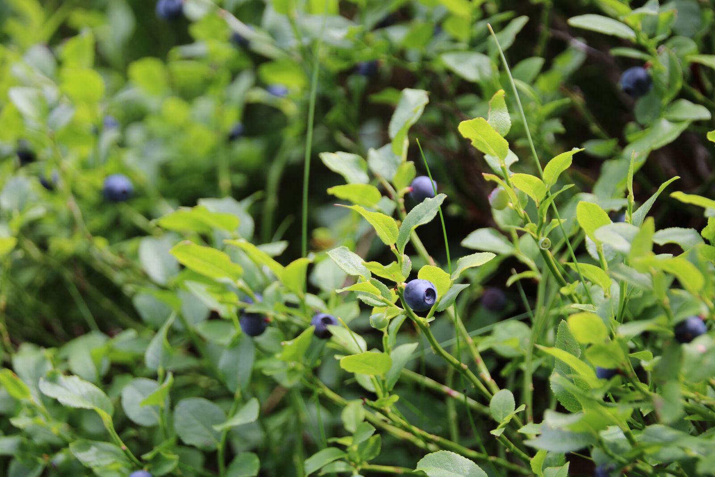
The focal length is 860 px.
**What's the spatial distance between the green leaf at pixel (198, 220) and the thin green stem at pixel (309, 136)? Give it in cm.**
about 3.5 centimeters

**Sanity check: how long is the green leaf at pixel (198, 220) really? Give it in cm.**
about 2.0 centimeters

